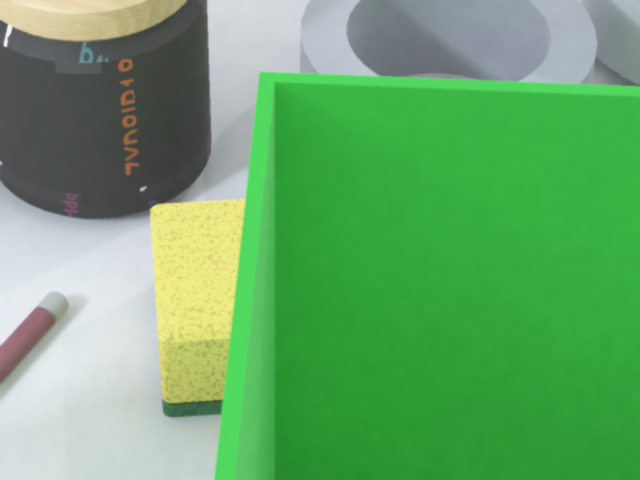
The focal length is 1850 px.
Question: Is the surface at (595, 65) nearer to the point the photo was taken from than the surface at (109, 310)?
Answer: no

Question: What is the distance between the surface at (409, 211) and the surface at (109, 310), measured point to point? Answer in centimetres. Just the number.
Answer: 18.5

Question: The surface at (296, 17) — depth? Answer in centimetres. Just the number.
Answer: 77.3

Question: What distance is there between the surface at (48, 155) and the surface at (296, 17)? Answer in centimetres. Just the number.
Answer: 16.2

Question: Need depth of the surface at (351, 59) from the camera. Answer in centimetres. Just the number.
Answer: 67.2

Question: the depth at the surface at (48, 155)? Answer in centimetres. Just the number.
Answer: 65.2

